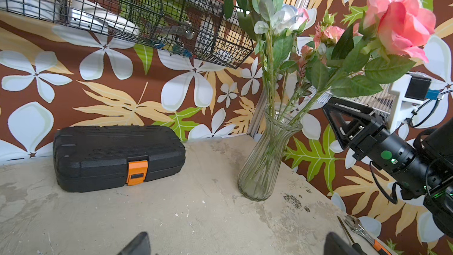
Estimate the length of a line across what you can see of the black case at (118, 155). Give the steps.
True size ≈ 13.7 cm
Opposite edges: (118, 126), (119, 186)
Size in the image = √((119 − 118)² + (186 − 126)²) = 60 px
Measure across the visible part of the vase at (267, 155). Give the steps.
True size ≈ 22.1 cm
Opposite edges: (249, 199), (285, 114)
Size in the image = √((285 − 249)² + (199 − 114)²) = 92 px
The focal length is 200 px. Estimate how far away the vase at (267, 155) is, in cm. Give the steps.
Depth = focal length × true size / size in the image = 200 × 22.1 / 92 = 48.0 cm
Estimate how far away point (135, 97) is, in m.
0.518
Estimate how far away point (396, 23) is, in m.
0.236
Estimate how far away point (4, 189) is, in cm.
33.2
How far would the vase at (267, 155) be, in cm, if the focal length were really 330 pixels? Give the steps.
Depth = focal length × true size / size in the image = 330 × 22.1 / 92 = 79.3 cm
